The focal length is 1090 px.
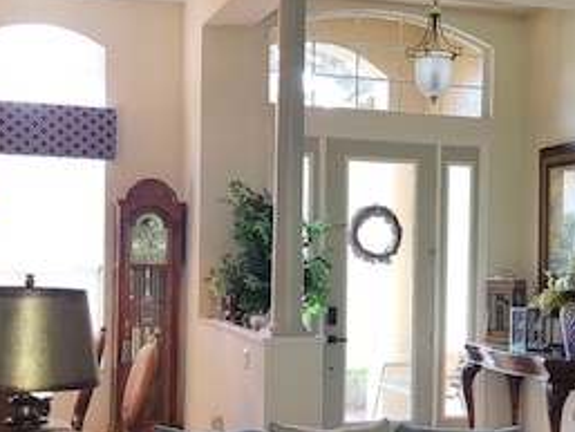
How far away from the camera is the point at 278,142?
19.1 feet

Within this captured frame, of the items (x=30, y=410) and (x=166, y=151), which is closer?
(x=30, y=410)

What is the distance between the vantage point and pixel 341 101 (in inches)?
310

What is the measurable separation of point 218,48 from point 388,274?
6.50ft

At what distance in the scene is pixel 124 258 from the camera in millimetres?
7879

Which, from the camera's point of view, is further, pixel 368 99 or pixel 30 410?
pixel 368 99

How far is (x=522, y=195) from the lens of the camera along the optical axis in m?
8.10

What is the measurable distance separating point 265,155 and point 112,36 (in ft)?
4.61

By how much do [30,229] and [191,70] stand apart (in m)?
1.60

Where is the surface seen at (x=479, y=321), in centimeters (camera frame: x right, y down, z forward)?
(144, 79, 806)

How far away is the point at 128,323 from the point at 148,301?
0.21m

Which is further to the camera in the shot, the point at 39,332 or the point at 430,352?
the point at 430,352

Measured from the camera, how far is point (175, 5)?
8.28 m

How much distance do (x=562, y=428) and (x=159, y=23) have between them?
4.12 metres

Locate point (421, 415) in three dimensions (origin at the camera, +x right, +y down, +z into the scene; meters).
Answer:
(0.99, 1.47, 7.93)

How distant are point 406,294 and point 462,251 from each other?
21.8 inches

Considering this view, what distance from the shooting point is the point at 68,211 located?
8.08 metres

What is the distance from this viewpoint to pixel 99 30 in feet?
26.6

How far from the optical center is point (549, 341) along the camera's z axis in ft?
23.5

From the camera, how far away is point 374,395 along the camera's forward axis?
7.92 metres

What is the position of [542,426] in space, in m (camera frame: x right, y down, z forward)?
(1.83, 1.52, 7.63)
